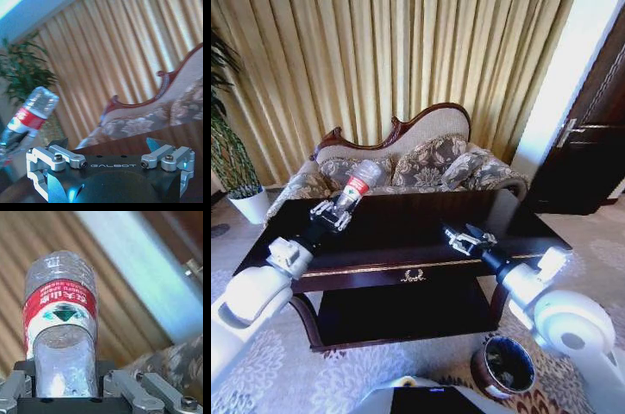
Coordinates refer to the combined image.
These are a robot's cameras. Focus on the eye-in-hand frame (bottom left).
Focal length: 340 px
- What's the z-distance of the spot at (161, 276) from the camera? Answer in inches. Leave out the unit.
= 95.7
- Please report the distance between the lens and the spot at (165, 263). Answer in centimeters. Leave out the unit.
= 234.7
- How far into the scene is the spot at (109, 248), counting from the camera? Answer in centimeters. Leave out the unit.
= 261.5
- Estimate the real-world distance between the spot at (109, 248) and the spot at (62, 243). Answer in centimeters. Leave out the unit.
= 50.5
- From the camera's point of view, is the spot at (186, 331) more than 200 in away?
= no
